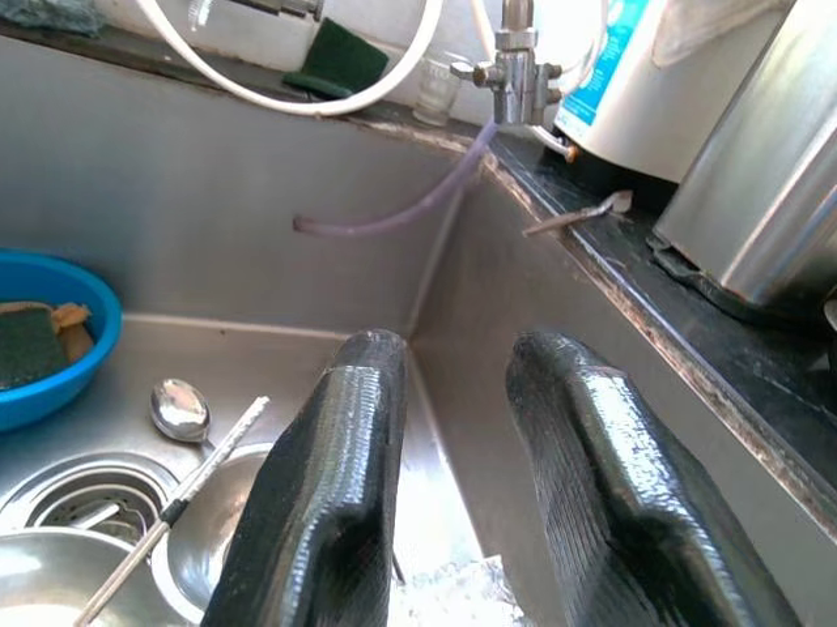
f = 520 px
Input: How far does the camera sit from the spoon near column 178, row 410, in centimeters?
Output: 40 cm, roughly.
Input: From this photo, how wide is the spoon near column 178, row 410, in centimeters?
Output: About 4 cm across.
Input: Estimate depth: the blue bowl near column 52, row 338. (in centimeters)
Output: I'd say 40 cm.
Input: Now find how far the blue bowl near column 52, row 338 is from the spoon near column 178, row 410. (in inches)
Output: Approximately 4 in.
